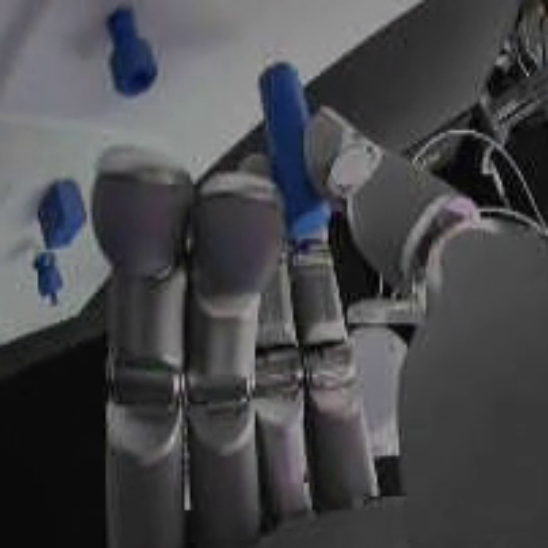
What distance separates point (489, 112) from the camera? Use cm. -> Close to 89.9 cm.
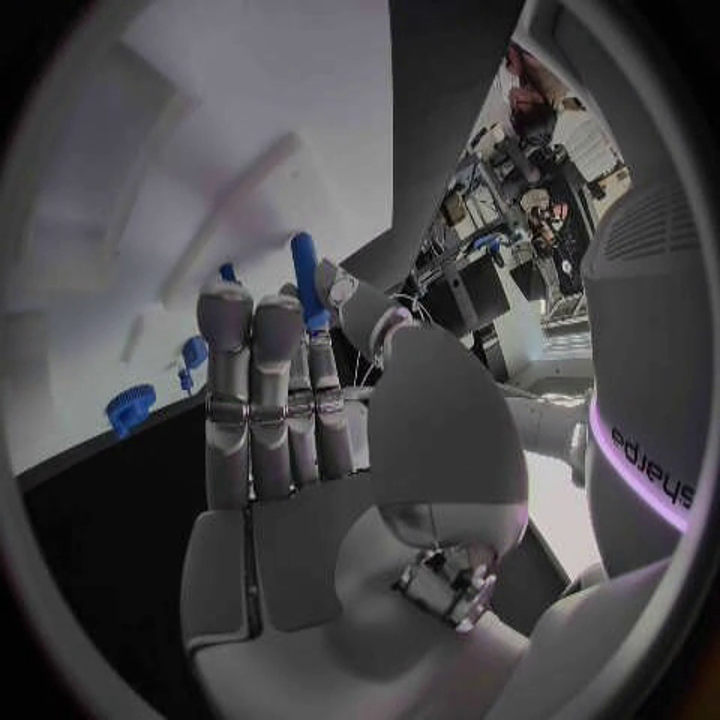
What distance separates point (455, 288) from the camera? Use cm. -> Close to 103.1 cm.
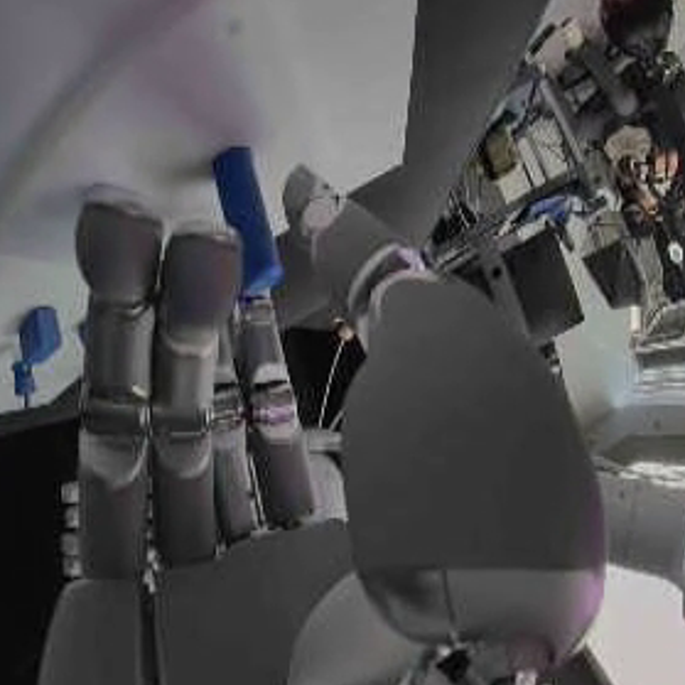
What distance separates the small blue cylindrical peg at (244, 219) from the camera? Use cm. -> Close to 10.8 cm.
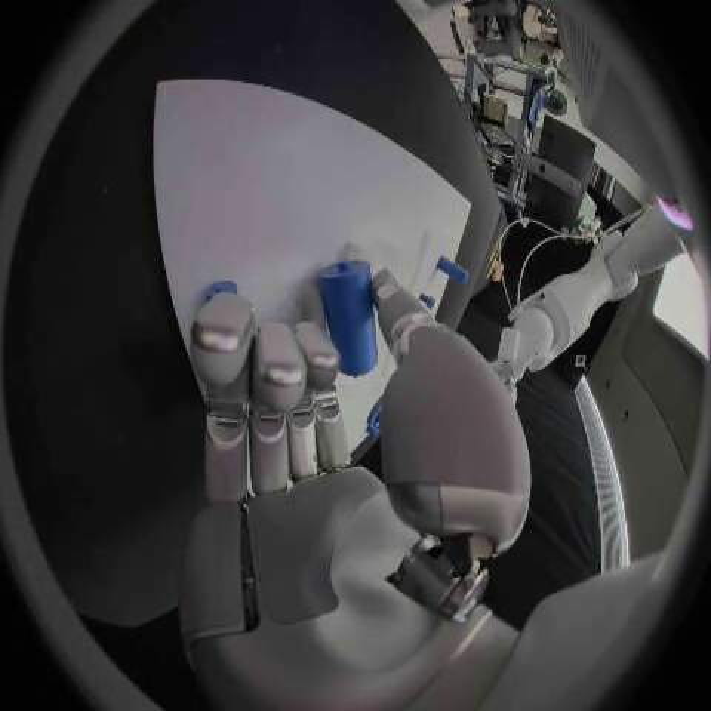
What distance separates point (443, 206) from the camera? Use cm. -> Close to 20.2 cm.
